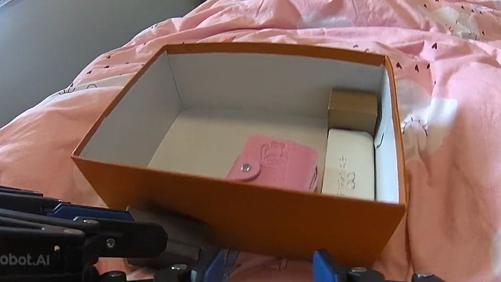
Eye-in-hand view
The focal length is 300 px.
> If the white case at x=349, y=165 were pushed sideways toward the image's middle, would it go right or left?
left
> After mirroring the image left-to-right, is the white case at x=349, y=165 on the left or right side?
left
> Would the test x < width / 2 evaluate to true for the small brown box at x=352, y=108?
no
